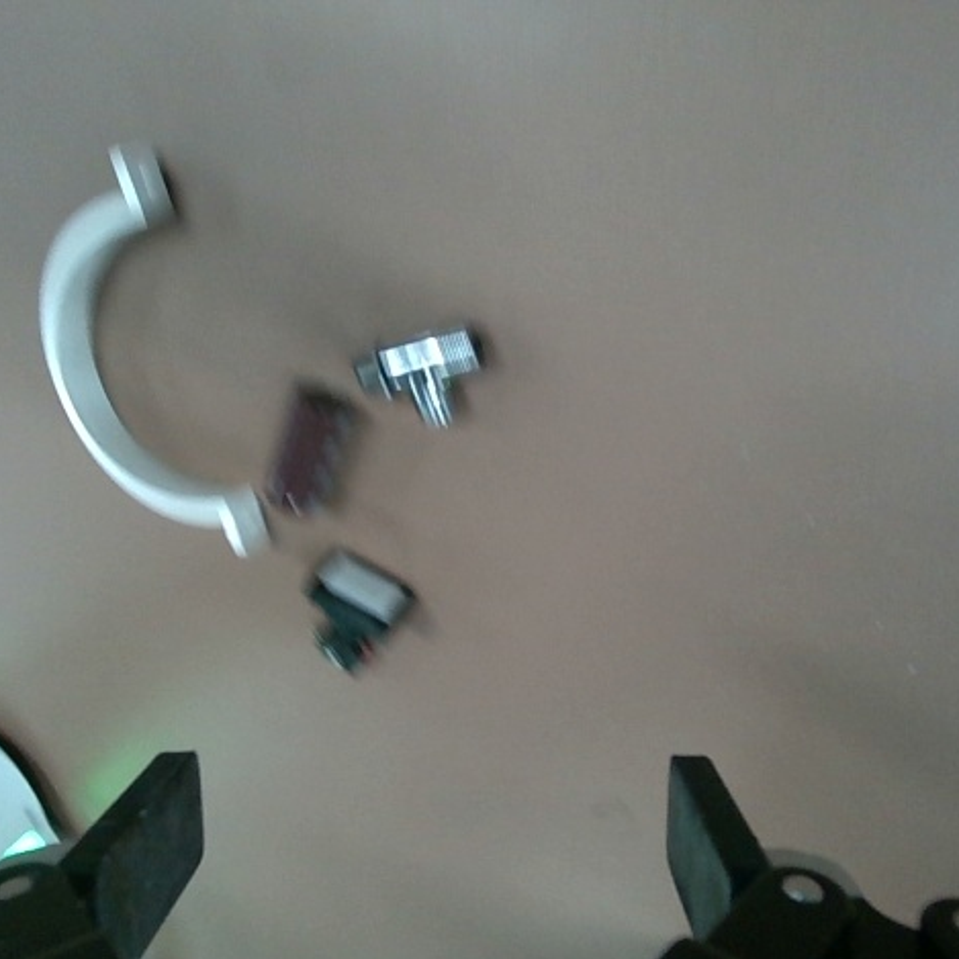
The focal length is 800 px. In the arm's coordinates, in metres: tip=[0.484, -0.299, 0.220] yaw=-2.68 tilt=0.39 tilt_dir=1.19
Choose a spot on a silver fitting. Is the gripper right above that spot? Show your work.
Silver fitting: pixel (422, 369)
Where the gripper would land: (603, 473)
Error right in the image ≈ -0.080 m
Error up in the image ≈ 0.050 m
Image right, in the arm's axes = (cos(yaw), sin(yaw)) = (cos(-2.68), sin(-2.68)) = (-0.895, -0.445)
Image up, in the arm's axes = (-sin(yaw), cos(yaw)) = (0.445, -0.895)
Move = error right × image right + error up × image up = -0.080 × (-0.895, -0.445) + 0.050 × (0.445, -0.895) = (0.094, -0.009) m
New position = tip + move = (0.484, -0.299) + (0.094, -0.009) = (0.578, -0.308) m
Length of the move = √(0.094² + (-0.009)²) = 0.094 m
Lined up (within 0.02 m)? 0.094 ≥ 0.02, so no
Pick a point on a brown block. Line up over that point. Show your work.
Brown block: pixel (311, 446)
Where the gripper would land: (603, 473)
Error right in the image ≈ -0.139 m
Error up in the image ≈ 0.011 m
Image right, in the arm's axes = (cos(yaw), sin(yaw)) = (cos(-2.68), sin(-2.68)) = (-0.895, -0.445)
Image up, in the arm's axes = (-sin(yaw), cos(yaw)) = (0.445, -0.895)
Move = error right × image right + error up × image up = -0.139 × (-0.895, -0.445) + 0.011 × (0.445, -0.895) = (0.129, 0.052) m
New position = tip + move = (0.484, -0.299) + (0.129, 0.052) = (0.613, -0.247) m
Length of the move = √(0.129² + 0.052²) = 0.139 m
Lined up already (within 0.02 m)? 0.139 ≥ 0.02, so no
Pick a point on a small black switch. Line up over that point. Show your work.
Small black switch: pixel (360, 604)
Where the gripper would land: (603, 473)
Error right in the image ≈ -0.117 m
Error up in the image ≈ -0.069 m
Image right, in the arm's axes = (cos(yaw), sin(yaw)) = (cos(-2.68), sin(-2.68)) = (-0.895, -0.445)
Image up, in the arm's axes = (-sin(yaw), cos(yaw)) = (0.445, -0.895)
Move = error right × image right + error up × image up = -0.117 × (-0.895, -0.445) + (-0.069) × (0.445, -0.895) = (0.074, 0.114) m
New position = tip + move = (0.484, -0.299) + (0.074, 0.114) = (0.558, -0.185) m
Length of the move = √(0.074² + 0.114²) = 0.136 m
Lined up already (within 0.02 m)? 0.136 ≥ 0.02, so no
